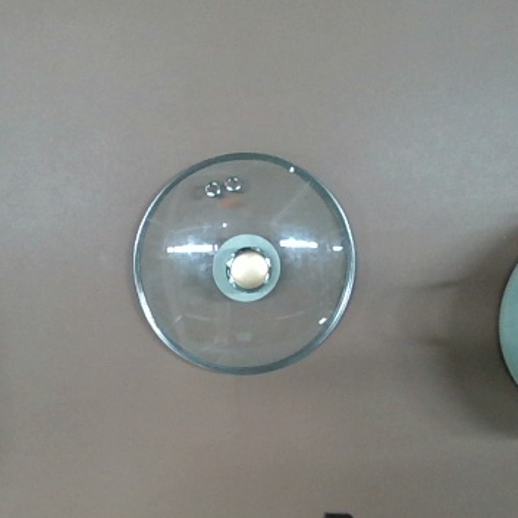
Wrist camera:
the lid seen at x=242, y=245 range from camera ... 59.0 cm
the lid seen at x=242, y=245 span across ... 24.0 cm
